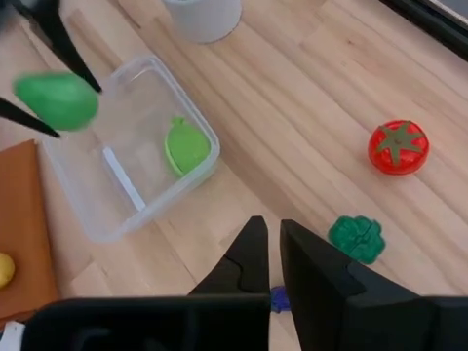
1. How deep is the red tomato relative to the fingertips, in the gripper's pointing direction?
Approx. 0.195 m
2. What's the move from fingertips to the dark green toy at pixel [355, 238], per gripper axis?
Right 0.094 m, down 0.093 m, forward 0.150 m
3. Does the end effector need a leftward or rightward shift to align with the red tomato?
Right
